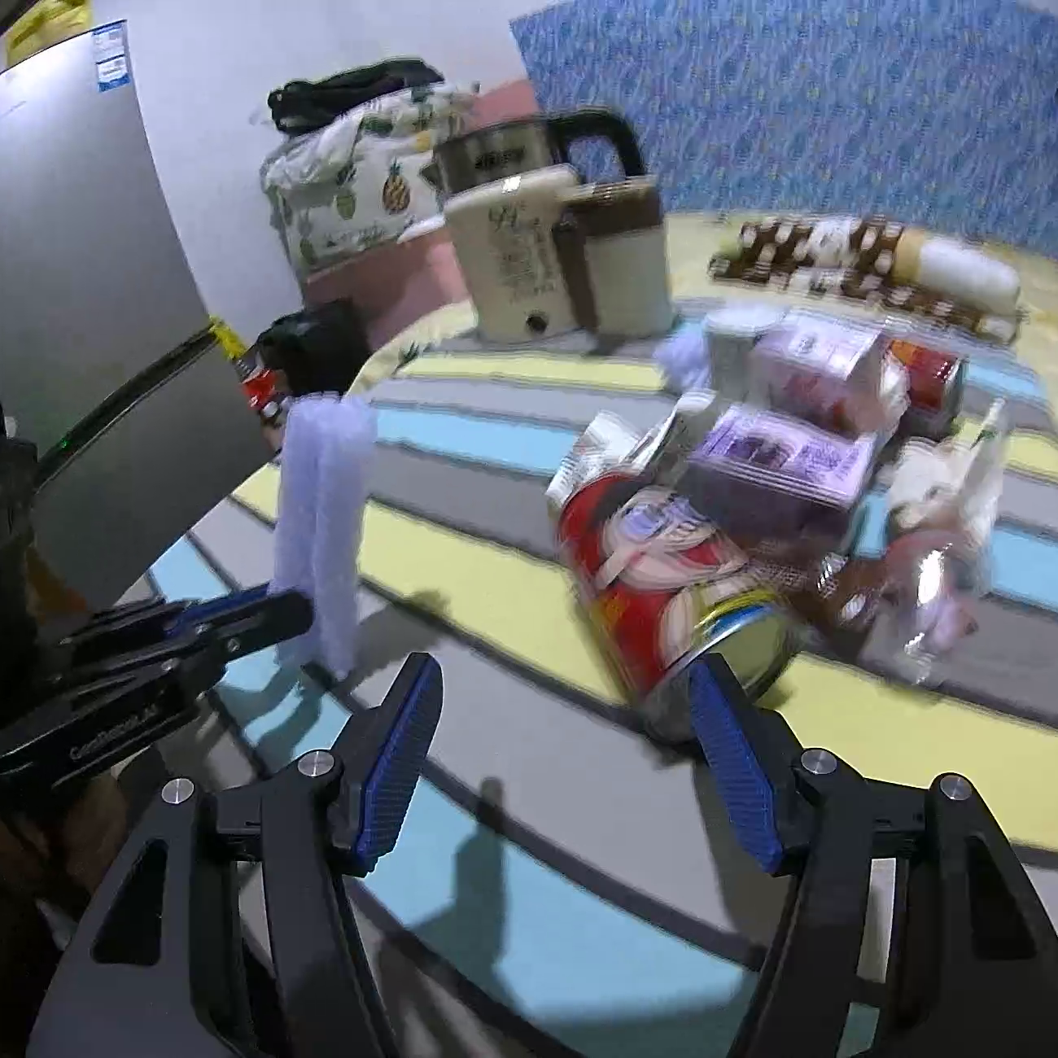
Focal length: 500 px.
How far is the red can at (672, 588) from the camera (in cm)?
14.8
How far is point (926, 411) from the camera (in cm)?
20.7
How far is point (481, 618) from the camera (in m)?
0.209
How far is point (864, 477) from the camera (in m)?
0.173
